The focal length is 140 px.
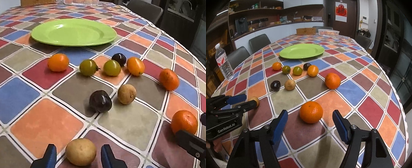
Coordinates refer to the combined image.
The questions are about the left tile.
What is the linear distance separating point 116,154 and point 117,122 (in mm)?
41

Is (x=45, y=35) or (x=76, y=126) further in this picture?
(x=45, y=35)

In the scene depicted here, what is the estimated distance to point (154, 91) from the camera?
0.748ft

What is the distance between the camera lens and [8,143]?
116mm

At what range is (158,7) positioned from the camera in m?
0.670

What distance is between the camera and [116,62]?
23.1 centimetres

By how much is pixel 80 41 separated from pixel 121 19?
36.7 centimetres

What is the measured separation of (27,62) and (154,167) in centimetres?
26.5

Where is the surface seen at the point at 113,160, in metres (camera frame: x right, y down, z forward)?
(0.009, 0.054, 0.089)

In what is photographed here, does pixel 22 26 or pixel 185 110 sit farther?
pixel 22 26

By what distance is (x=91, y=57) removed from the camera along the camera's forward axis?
0.899 ft

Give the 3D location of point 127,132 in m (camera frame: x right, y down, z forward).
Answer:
(0.031, 0.056, 0.157)

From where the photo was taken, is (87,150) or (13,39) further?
(13,39)

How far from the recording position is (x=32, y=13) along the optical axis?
587 mm

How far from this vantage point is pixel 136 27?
0.537m

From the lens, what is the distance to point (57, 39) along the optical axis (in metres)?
0.317

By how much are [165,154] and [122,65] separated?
0.555 ft
